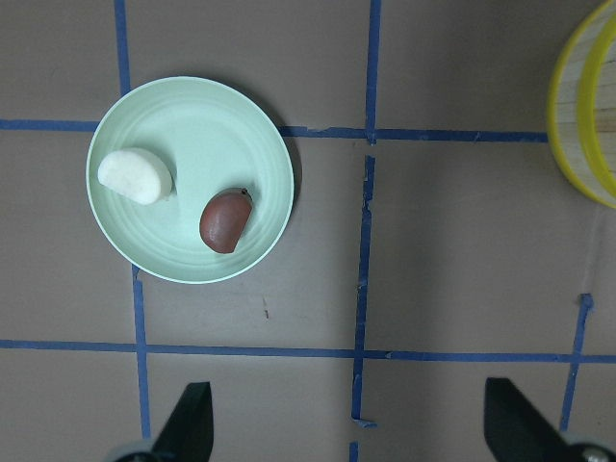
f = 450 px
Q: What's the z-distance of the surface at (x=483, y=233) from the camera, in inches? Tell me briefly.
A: From the lens, the surface at (x=483, y=233) is about 18.3 in away.
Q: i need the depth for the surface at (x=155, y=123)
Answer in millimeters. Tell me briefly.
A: The surface at (x=155, y=123) is at a depth of 438 mm.
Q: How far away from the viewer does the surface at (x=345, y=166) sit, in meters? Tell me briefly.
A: The surface at (x=345, y=166) has a depth from the camera of 0.451 m.
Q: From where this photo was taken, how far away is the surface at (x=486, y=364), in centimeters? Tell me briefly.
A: The camera is separated from the surface at (x=486, y=364) by 49.6 cm.
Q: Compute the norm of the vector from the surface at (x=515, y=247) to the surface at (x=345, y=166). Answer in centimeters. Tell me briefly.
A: Measured in 3D, the distance from the surface at (x=515, y=247) to the surface at (x=345, y=166) is 19.9 cm.
